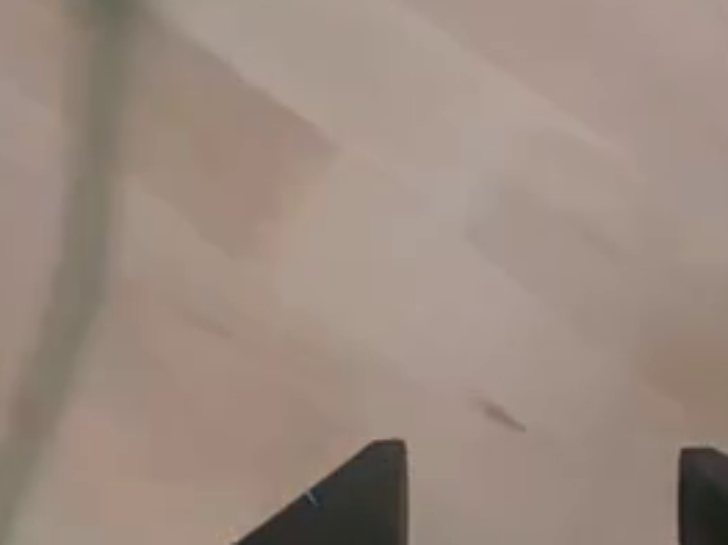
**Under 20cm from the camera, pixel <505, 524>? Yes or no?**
no

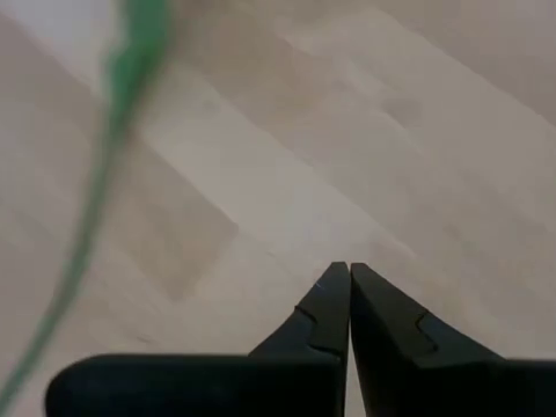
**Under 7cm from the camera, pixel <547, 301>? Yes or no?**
no

